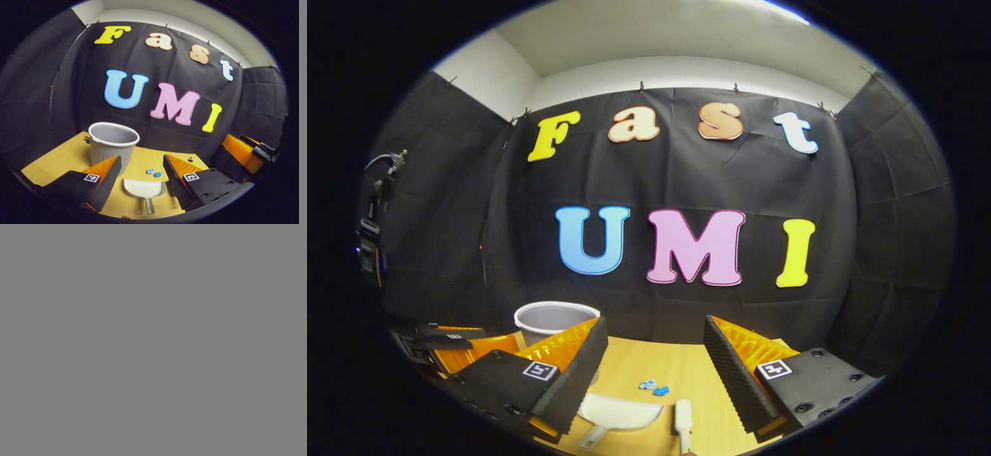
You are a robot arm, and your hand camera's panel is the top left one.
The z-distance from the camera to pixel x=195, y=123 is six hundred sixty-six millimetres.
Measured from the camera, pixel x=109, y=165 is ninety-six millimetres away.
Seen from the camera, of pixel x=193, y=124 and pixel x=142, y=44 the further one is pixel x=193, y=124.
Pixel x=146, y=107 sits six hundred two millimetres from the camera.
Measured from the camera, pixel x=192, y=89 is six hundred two millimetres away.
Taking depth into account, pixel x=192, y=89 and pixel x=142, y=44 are four hundred sixty-five millimetres apart.
